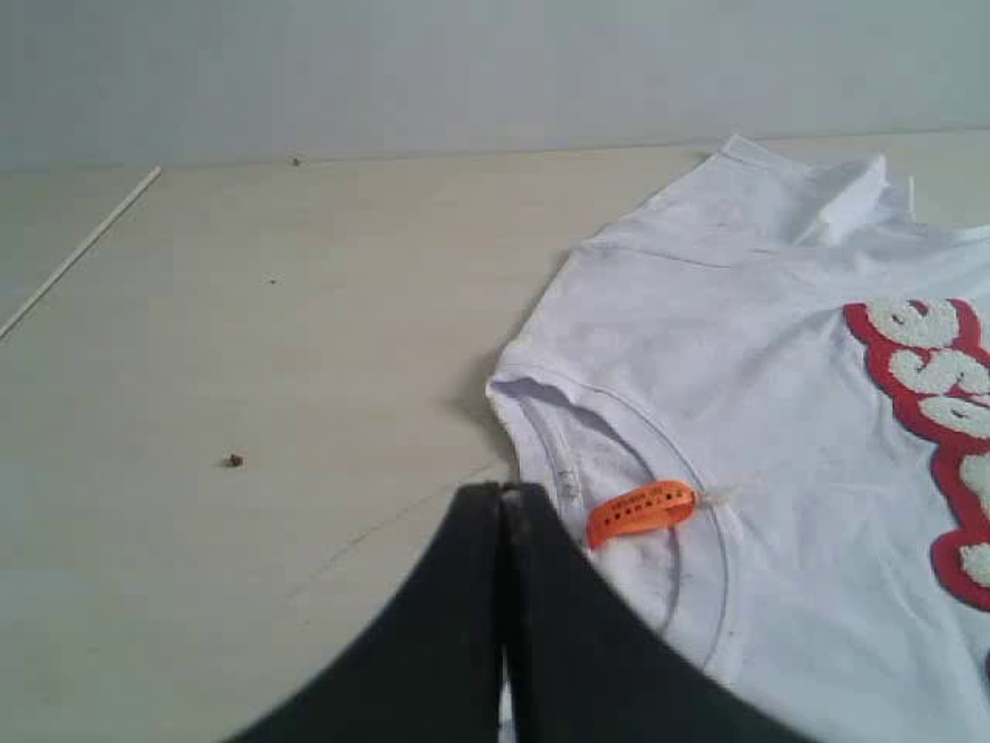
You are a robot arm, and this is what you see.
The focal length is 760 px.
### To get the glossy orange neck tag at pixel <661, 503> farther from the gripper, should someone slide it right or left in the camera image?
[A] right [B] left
A

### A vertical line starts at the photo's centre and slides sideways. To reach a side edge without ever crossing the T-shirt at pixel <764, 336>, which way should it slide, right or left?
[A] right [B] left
B

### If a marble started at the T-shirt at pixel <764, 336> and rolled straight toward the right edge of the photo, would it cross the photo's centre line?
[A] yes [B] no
B

